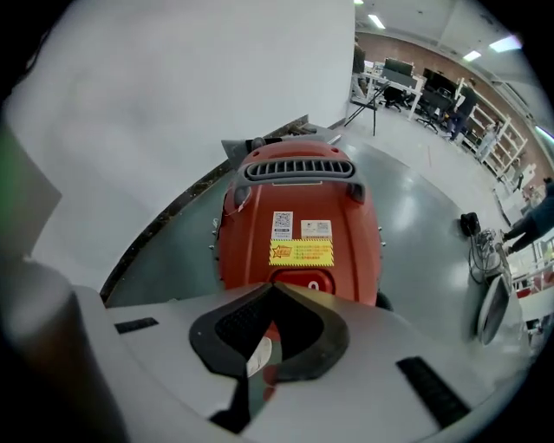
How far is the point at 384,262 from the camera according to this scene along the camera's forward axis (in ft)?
1.511

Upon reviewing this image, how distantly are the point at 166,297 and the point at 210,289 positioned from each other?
26.9cm

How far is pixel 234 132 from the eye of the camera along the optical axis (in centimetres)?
71.0

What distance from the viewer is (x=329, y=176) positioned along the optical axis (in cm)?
12.2

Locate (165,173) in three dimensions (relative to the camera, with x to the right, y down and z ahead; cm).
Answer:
(-60.3, -25.6, 55.4)

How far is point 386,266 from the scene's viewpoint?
451 mm

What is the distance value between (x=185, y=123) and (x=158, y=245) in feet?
2.316

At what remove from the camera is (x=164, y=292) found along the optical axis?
49.8 cm

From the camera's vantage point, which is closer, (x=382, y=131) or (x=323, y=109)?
(x=323, y=109)

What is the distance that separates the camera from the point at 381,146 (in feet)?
4.329

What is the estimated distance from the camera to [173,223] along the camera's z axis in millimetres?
702

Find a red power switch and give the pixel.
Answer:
(311, 283)

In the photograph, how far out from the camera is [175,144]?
50.9cm

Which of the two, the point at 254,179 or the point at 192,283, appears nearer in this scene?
the point at 254,179

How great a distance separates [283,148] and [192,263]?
0.661 metres

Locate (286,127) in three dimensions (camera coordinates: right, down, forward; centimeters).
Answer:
(8.2, -79.3, 96.6)

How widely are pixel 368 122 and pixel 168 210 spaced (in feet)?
9.837

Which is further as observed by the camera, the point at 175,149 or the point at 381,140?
the point at 381,140
